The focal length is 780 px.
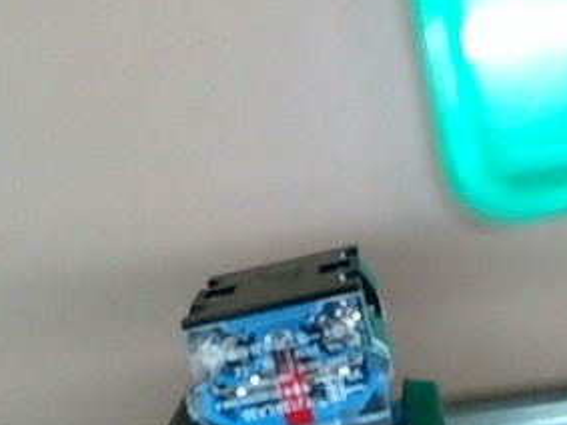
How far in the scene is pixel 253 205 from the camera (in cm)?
34.8

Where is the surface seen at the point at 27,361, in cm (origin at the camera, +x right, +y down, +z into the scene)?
(-11.5, 6.7, 37.2)

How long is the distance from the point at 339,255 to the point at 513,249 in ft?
0.627

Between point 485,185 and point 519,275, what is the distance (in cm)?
5.0

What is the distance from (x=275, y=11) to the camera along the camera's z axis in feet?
1.110

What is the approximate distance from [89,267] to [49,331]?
35mm

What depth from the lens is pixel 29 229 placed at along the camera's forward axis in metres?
0.366

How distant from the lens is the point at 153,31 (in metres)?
0.348

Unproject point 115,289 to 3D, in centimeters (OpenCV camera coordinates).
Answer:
(-7.4, 3.4, 36.2)

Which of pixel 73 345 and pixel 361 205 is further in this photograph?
pixel 73 345

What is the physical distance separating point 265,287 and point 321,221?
0.192 m

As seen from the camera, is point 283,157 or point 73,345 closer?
point 283,157

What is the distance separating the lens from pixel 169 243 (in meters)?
0.356

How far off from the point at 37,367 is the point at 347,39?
0.204m

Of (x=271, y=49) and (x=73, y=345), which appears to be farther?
(x=73, y=345)

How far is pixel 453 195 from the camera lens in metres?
0.334

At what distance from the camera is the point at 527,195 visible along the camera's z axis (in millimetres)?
307

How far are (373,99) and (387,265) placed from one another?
7.3 cm

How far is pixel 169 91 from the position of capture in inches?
13.77

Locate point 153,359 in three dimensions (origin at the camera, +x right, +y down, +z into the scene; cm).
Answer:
(-5.7, 6.5, 36.2)

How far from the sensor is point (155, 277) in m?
0.359
